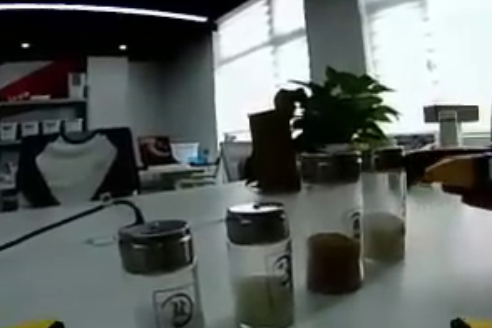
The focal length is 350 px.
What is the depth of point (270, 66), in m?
3.65
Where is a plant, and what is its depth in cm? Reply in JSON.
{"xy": [343, 109], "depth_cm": 99.0}
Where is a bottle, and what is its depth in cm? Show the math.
Position in the image: (258, 230)
Edges: (231, 270), (290, 265)
Size in the image = √((290 − 231)² + (270 − 265)²) = 59 px
Actual size ≈ 4.0 cm
Distance from the camera = focal length × actual size / size in the image = 350 × 4.0 / 59 = 23.7 cm
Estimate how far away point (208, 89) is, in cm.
453.1
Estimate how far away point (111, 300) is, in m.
0.29
